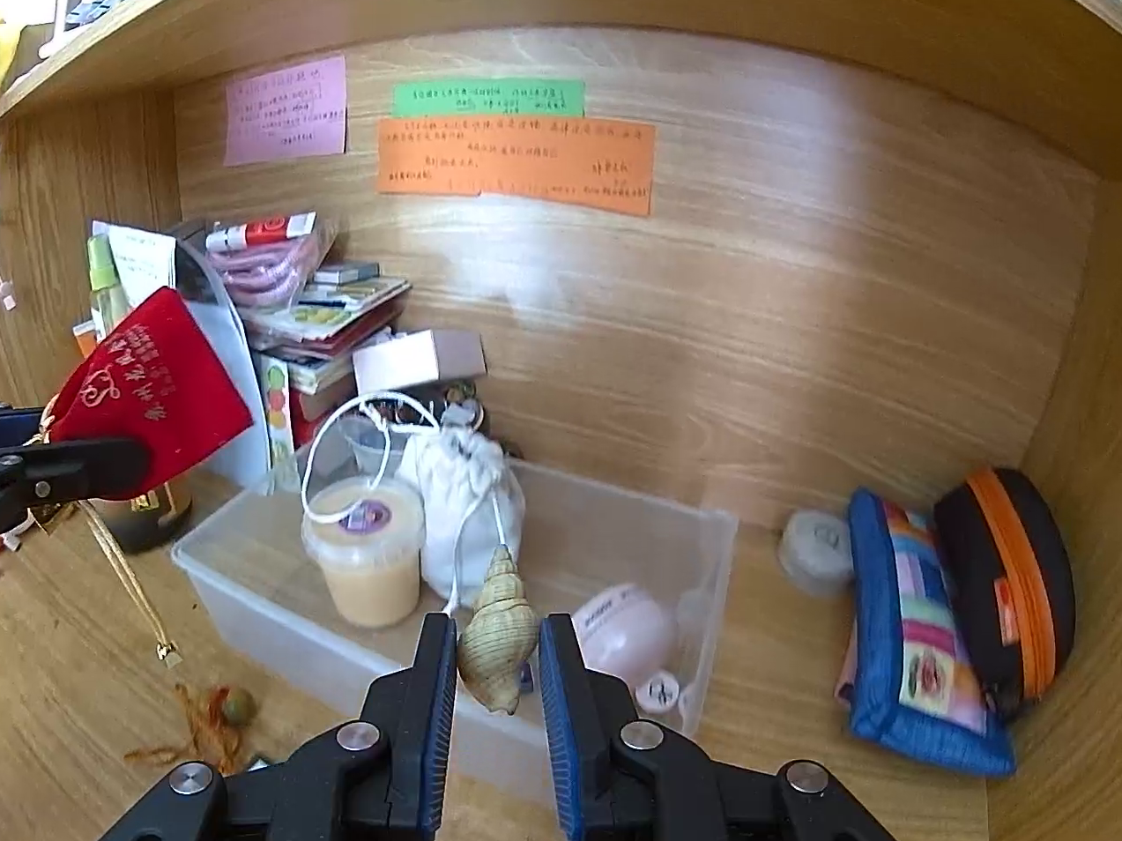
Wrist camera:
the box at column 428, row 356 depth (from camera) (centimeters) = 35
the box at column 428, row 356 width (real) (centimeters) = 4
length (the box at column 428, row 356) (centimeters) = 10
